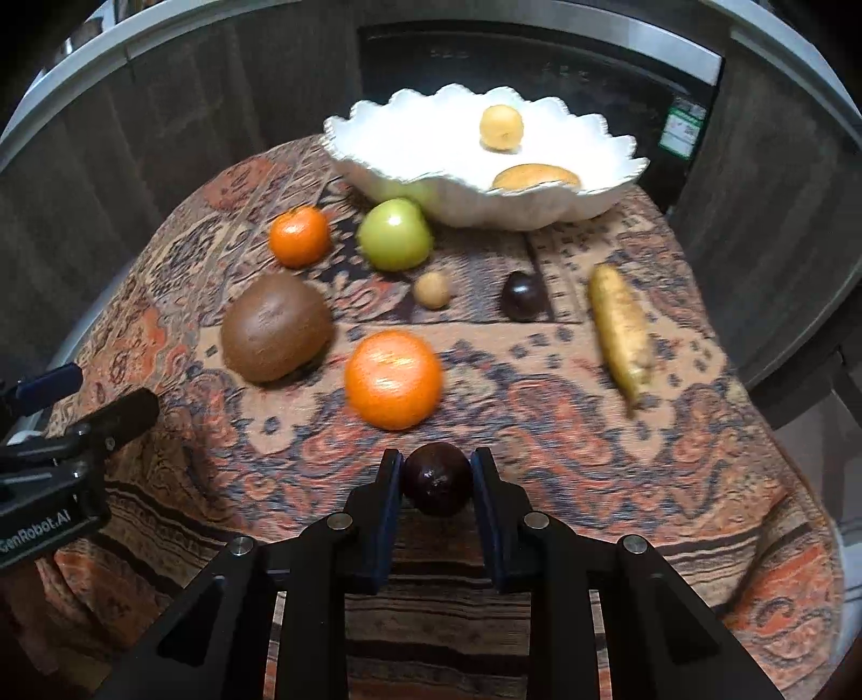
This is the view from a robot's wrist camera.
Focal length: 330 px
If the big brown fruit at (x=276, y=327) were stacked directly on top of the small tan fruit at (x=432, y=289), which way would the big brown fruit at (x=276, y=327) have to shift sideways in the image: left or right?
Right
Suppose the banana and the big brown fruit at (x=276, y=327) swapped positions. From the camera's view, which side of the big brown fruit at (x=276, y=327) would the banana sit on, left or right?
Left
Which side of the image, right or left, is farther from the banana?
Left
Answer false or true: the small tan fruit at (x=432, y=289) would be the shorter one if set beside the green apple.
True
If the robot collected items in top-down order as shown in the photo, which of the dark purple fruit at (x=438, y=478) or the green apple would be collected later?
The dark purple fruit
